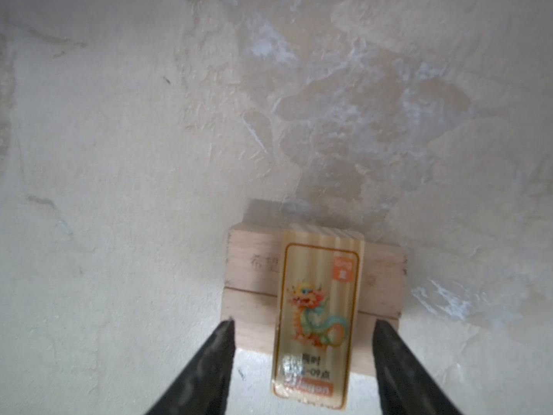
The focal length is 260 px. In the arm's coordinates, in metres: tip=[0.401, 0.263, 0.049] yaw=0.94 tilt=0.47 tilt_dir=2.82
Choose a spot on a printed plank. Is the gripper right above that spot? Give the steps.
Printed plank: pixel (315, 315)
Where the gripper would land: (302, 336)
Error right in the picture ≈ 0.005 m
Error up in the picture ≈ 0.007 m
Picture right, in the arm's axes = (cos(yaw), sin(yaw)) = (cos(0.94), sin(0.94)) = (0.590, 0.808)
Picture up, in the arm's axes = (-sin(yaw), cos(yaw)) = (-0.808, 0.590)
Move = error right × picture right + error up × picture up = 0.005 × (0.590, 0.808) + 0.007 × (-0.808, 0.590) = (-0.003, 0.008) m
Goal = tip + move = (0.401, 0.263) + (-0.003, 0.008) = (0.398, 0.271) m
Length of the move = √((-0.003)² + 0.008²) = 0.009 m
Lined up (within 0.02 m)? 0.009 < 0.02, so yes
